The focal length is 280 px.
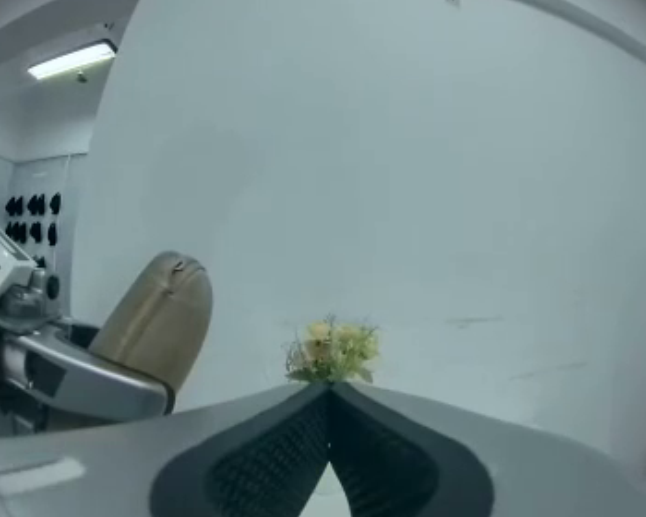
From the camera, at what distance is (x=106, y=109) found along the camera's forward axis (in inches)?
23.19

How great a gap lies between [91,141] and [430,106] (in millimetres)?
868

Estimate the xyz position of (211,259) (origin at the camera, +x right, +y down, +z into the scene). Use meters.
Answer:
(-0.236, 0.002, 0.569)

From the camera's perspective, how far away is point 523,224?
0.570 meters

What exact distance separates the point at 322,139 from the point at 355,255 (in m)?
0.263

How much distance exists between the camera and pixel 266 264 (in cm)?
56.8

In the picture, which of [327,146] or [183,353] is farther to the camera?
[327,146]

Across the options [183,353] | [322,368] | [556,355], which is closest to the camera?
[183,353]

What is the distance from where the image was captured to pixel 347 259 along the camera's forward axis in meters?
0.568

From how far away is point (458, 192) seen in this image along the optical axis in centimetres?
57.4

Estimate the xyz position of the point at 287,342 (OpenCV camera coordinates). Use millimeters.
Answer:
(-75, 173, 562)

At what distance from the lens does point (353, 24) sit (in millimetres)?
592

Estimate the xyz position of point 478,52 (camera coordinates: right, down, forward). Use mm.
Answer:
(421, -560, 591)

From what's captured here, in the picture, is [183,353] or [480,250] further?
[480,250]

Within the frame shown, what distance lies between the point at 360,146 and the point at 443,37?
423mm

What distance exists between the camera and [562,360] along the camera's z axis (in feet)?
1.814

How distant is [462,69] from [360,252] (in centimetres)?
55.1

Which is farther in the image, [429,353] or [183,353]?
[429,353]

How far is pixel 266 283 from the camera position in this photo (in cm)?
56.6

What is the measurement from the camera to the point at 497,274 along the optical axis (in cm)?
56.5

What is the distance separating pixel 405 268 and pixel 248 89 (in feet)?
1.780

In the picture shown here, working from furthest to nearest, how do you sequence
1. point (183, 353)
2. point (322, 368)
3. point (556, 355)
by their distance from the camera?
point (556, 355), point (322, 368), point (183, 353)

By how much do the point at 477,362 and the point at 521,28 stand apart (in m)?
0.987
